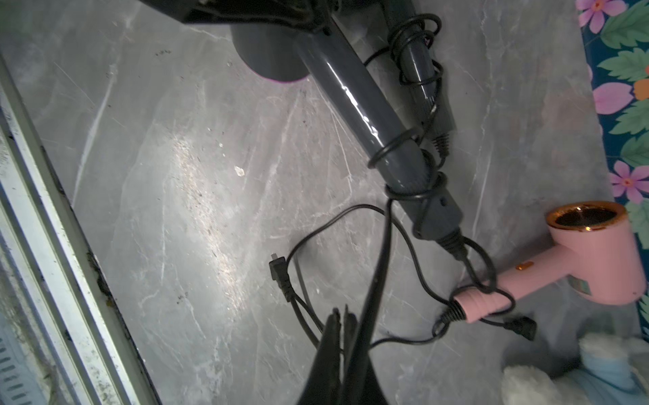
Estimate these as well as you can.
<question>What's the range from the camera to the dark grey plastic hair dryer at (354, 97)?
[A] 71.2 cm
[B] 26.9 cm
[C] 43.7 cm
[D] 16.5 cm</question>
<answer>[D]</answer>
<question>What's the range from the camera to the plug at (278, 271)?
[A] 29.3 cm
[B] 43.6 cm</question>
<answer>[A]</answer>
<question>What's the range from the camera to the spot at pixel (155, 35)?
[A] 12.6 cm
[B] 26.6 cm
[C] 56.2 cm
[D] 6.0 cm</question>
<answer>[B]</answer>
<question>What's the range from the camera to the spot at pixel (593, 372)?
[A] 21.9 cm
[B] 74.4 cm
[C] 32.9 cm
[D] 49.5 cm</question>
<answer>[C]</answer>
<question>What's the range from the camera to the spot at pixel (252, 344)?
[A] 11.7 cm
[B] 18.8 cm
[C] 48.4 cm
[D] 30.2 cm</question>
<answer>[D]</answer>
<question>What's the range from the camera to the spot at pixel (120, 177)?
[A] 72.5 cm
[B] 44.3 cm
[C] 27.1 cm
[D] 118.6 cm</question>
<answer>[C]</answer>
